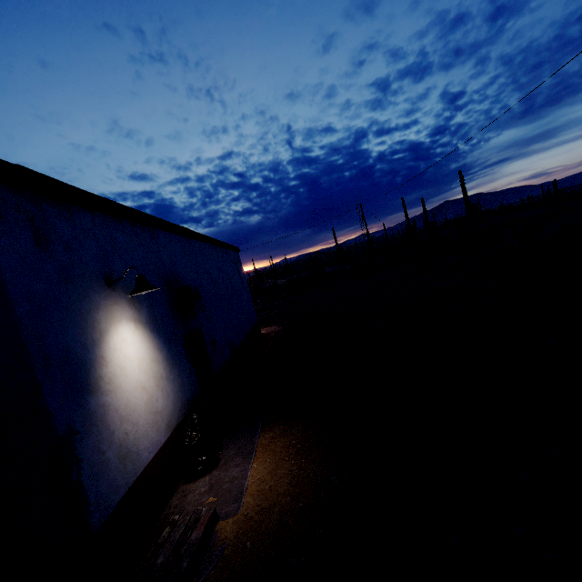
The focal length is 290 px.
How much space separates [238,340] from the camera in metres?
11.4

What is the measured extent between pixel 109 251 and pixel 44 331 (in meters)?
1.94

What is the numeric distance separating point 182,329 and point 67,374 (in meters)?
3.32

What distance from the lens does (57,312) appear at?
3.53 meters

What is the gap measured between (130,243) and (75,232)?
1.35 metres

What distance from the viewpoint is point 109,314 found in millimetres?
4434

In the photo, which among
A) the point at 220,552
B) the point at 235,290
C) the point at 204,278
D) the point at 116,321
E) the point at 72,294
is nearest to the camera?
the point at 220,552

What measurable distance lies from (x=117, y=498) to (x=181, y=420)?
1986 millimetres

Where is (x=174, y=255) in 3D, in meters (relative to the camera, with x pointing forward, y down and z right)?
(7.41, -0.89, -2.98)

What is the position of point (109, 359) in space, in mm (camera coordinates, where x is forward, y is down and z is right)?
(4180, 986, -2606)

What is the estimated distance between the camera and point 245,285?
1592cm

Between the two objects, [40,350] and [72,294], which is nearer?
[40,350]

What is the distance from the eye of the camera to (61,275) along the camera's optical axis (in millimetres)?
3734

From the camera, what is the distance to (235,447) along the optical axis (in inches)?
222

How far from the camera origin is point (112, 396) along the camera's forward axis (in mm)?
4039

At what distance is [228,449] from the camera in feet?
18.5

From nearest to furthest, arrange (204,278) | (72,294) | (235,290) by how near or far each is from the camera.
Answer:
(72,294) < (204,278) < (235,290)

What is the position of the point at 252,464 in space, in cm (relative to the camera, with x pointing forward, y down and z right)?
(500, 298, -66)

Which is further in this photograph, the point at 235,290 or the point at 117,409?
the point at 235,290

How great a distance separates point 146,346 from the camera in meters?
5.17

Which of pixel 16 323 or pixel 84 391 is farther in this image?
pixel 84 391

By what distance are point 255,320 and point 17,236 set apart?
12752mm

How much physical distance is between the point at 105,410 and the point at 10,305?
5.63 feet
